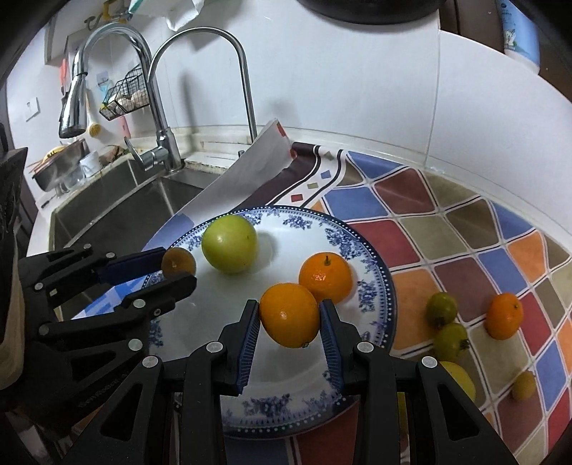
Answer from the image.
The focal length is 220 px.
Q: A list sorted from nearest to farthest from the camera puts the orange @ x=289, y=309 before the green apple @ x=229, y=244. Is that order correct or wrong?
A) wrong
B) correct
A: B) correct
Q: Would the camera flash's light be weaker by the time it reached the green apple than at the orange @ x=289, y=309?
A) yes
B) no
A: A) yes
